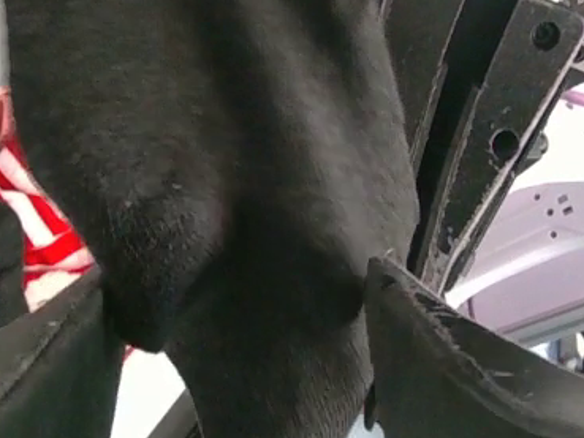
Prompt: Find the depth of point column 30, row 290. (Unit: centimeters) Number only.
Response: 44.9

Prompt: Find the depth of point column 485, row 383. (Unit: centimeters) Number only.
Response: 8.1

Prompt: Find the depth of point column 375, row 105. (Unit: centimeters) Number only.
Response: 14.6

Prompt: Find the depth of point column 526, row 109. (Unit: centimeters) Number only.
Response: 19.2

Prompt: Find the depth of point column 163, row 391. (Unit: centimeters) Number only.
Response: 58.8

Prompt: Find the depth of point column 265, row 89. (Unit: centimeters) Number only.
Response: 13.0

